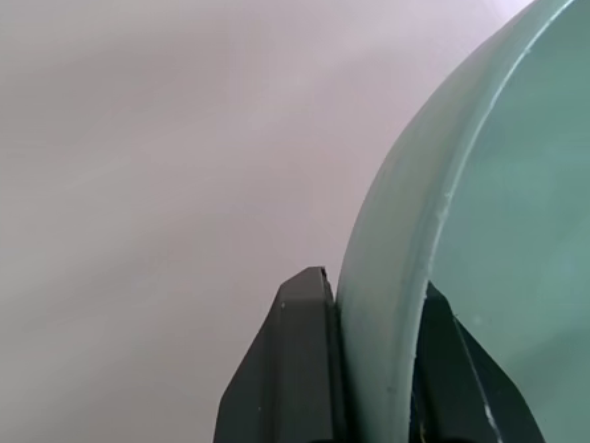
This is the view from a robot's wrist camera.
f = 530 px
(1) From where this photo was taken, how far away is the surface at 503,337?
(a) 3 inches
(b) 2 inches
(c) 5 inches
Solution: c
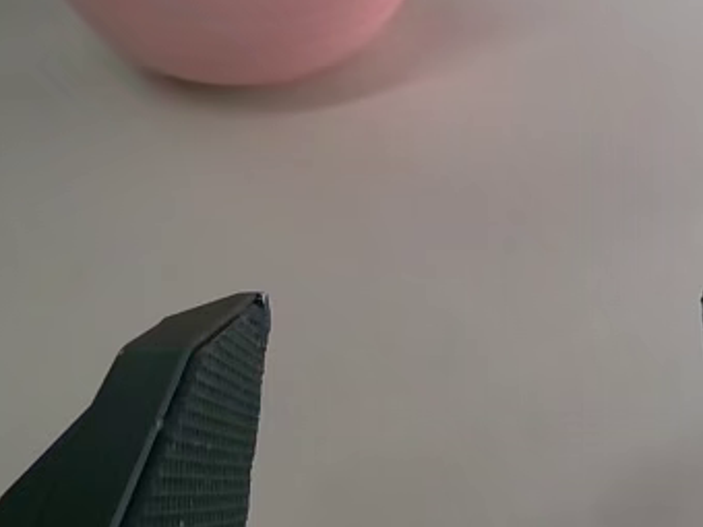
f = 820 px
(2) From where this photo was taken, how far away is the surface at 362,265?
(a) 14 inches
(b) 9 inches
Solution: b
